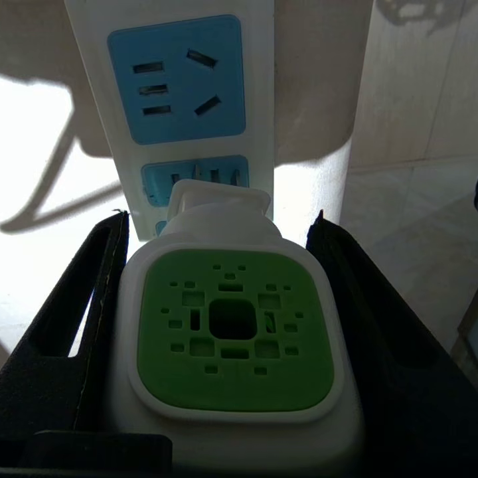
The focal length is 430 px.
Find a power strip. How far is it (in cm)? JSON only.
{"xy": [177, 55], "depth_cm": 11.5}
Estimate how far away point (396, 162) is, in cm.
104.8
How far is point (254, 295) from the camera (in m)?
0.08
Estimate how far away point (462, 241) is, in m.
1.26
